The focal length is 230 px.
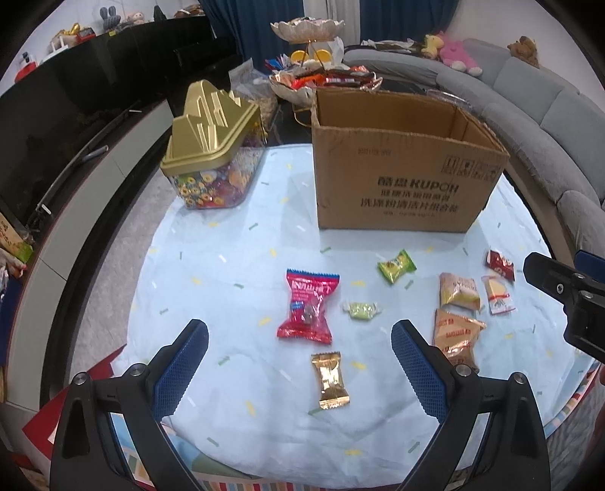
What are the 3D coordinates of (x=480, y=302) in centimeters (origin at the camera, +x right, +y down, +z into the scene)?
(20.9, 5.3, 20.7)

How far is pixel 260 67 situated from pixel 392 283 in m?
0.991

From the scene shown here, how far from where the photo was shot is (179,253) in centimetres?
31.6

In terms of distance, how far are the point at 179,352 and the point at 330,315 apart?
0.624 ft

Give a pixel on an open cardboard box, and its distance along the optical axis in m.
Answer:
(408, 178), 0.221 m

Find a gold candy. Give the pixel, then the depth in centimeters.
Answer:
[329, 379], 20.5 centimeters

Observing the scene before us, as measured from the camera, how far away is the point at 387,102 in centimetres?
26.6

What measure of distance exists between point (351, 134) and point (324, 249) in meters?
0.150

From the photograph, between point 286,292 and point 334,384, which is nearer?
point 334,384

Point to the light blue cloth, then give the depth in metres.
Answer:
(235,264), 0.296 metres

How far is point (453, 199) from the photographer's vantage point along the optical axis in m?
0.235

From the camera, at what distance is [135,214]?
3.412 feet

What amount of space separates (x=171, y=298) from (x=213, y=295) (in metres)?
0.064

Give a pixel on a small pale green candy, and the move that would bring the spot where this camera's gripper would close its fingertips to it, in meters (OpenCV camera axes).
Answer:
(360, 310), offset (0.065, 0.022, 0.108)

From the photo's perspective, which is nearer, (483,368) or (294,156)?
(483,368)

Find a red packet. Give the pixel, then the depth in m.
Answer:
[307, 306], 0.227 m

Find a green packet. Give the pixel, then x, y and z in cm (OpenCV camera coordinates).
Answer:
(396, 266), at (11.4, 1.1, 25.9)

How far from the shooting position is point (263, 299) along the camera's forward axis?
265 millimetres

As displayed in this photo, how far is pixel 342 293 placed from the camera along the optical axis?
260 millimetres

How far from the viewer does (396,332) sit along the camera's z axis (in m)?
0.104

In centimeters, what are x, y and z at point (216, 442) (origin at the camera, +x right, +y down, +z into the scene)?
(-8.8, 19.6, 17.5)

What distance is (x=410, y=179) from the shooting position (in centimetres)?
22.2

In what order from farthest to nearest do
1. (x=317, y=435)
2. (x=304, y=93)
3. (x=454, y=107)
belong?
(x=304, y=93), (x=454, y=107), (x=317, y=435)
